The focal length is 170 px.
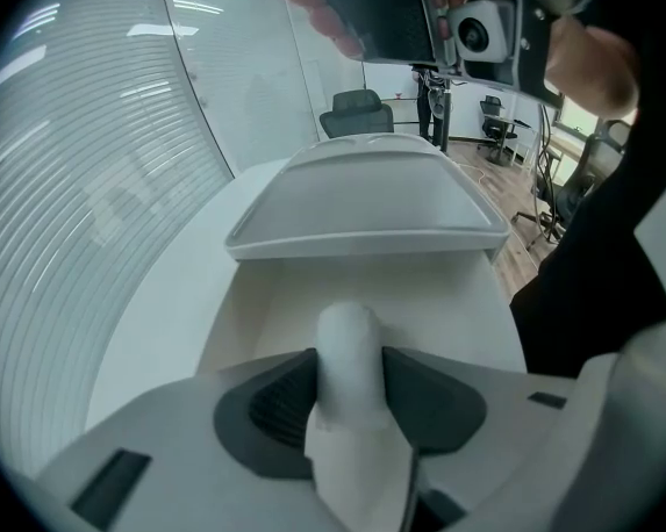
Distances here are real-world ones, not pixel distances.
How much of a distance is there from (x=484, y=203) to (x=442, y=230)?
2.08 inches

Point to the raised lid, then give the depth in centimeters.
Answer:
(363,202), 11.6 centimeters

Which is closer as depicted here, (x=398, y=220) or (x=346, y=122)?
(x=398, y=220)

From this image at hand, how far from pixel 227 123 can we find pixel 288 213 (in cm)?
64.4

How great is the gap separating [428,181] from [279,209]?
0.122 m

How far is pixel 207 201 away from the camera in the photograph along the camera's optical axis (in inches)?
18.03

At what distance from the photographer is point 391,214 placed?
0.334 feet

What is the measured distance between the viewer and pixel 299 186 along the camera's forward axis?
156 mm

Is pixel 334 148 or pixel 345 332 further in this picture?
pixel 334 148

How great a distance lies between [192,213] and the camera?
0.415 m

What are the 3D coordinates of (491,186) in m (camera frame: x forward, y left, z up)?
(1.242, -1.539, 0.783)

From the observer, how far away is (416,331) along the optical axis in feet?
0.459

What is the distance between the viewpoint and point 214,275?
239mm

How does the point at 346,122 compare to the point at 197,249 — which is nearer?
the point at 197,249

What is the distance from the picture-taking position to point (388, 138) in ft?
0.671

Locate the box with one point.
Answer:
(258, 313)

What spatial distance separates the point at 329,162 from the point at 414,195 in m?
0.116

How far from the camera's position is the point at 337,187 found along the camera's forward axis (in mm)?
137

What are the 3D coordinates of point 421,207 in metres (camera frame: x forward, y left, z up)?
(0.100, -0.056, 0.038)
